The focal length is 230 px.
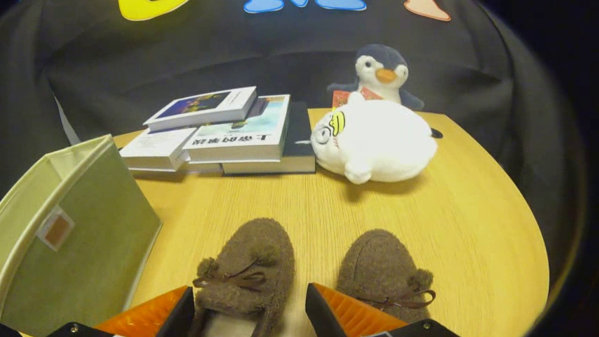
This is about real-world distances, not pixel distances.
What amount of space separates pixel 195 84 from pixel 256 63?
0.698 feet

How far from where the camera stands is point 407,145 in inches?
11.75

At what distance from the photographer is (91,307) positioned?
0.12 meters

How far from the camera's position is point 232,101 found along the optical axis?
0.45 meters

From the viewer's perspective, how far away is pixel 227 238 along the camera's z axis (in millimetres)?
273

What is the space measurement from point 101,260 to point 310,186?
30.4 cm

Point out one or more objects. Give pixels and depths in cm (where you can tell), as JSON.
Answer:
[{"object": "white animal", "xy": [375, 138], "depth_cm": 30.5}, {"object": "light wood-grain bench", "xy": [454, 220]}, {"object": "penguin", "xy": [382, 73], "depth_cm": 36.3}]

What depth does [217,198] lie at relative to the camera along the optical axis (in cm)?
33.4

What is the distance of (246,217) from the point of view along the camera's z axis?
30.2 cm

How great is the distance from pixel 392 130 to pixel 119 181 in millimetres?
364

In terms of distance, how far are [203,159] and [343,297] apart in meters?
0.32

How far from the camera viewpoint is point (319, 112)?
61.6 centimetres

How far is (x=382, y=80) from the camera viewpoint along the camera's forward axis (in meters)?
0.37

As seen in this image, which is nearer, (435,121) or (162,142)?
(162,142)

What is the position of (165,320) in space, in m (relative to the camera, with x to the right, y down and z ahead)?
(-0.060, 0.082, 0.071)

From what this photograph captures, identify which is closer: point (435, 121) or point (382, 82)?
point (382, 82)

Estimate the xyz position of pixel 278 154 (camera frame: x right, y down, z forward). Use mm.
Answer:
(-30, -25, 343)

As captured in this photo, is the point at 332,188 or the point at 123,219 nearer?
the point at 123,219
